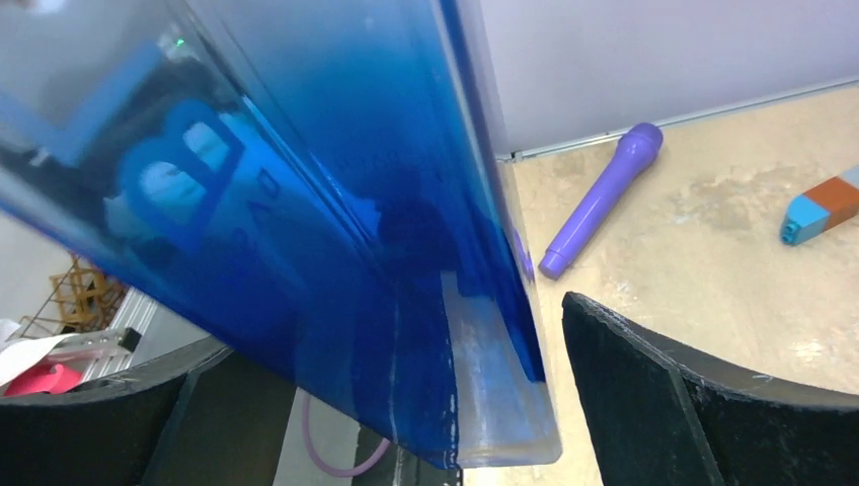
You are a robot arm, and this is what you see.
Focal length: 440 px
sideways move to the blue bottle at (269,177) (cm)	left: 2.4
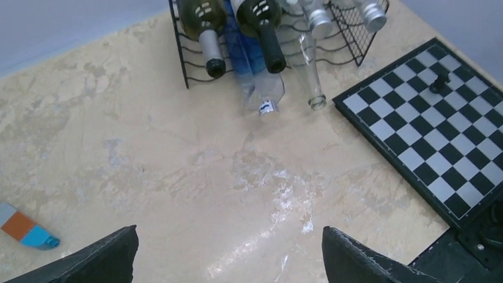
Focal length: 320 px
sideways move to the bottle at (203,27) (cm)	left: 5.4
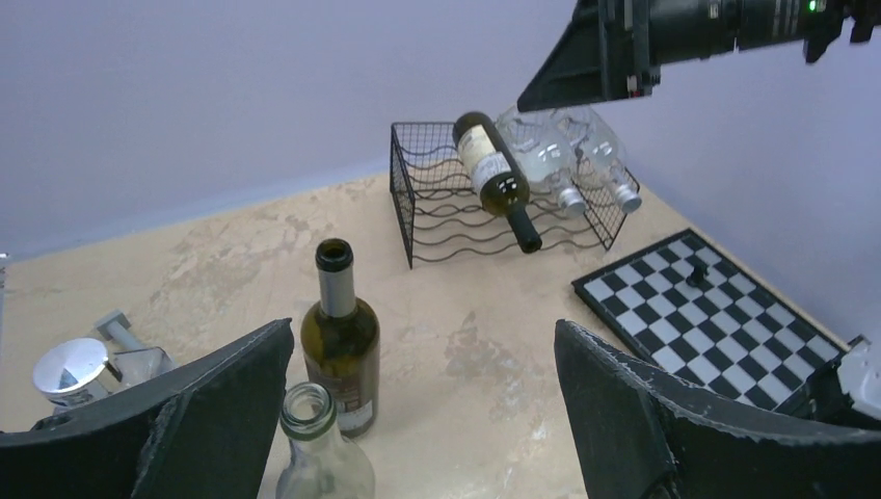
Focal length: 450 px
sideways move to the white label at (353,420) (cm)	left: 9.3
